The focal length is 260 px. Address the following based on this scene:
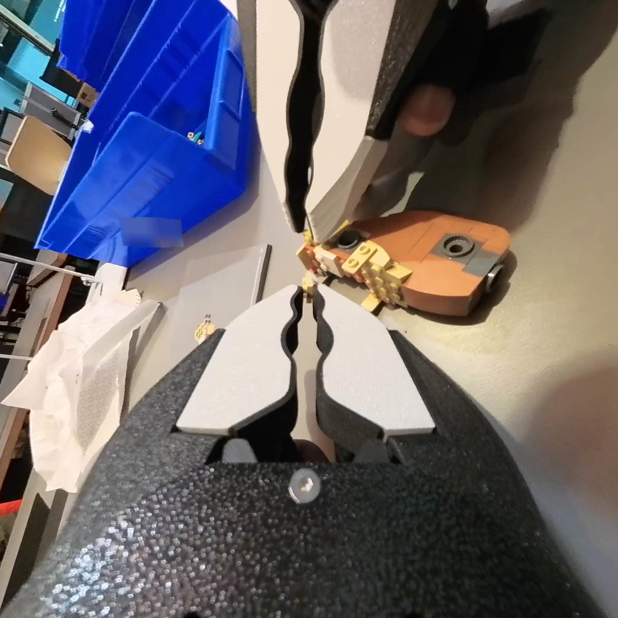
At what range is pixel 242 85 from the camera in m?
0.265

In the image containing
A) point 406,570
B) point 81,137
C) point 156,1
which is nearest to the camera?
point 406,570

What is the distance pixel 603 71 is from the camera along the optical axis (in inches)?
4.43

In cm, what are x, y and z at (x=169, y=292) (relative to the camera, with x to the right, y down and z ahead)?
(-16.3, -1.9, 30.3)

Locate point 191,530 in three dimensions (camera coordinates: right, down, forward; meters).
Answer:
(-0.020, 0.037, 0.043)

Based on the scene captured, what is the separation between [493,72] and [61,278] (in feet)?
5.924

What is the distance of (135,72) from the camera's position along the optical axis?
1.071 ft

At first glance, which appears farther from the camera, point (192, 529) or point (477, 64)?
point (477, 64)

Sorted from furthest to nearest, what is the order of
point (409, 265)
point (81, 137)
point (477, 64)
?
point (81, 137) → point (477, 64) → point (409, 265)

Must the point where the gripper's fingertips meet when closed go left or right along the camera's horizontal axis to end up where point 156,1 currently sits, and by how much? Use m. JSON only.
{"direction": "left", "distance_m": 0.156}

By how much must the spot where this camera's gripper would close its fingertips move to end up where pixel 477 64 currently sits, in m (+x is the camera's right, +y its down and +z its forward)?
(0.097, -0.129, 0.006)

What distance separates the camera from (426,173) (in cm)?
14.9

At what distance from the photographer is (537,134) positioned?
0.121 meters

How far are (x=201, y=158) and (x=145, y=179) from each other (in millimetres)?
61

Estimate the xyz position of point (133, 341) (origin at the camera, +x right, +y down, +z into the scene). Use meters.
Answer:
(-0.218, 0.041, 0.323)

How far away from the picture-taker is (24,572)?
1.076 feet

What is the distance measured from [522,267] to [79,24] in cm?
69.2

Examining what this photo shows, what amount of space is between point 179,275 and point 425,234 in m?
0.271

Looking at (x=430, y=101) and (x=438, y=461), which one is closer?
(x=438, y=461)

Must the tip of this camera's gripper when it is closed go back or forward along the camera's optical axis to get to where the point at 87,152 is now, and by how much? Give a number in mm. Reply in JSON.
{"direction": "forward", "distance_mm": 252}

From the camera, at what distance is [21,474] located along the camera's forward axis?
3.816 ft

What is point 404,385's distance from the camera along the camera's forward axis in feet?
0.242

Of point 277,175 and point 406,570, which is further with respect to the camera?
point 277,175

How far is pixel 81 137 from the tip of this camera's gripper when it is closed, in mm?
490

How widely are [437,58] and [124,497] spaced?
0.495 ft

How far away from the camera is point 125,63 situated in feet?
1.038

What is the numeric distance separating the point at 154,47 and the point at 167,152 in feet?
0.707
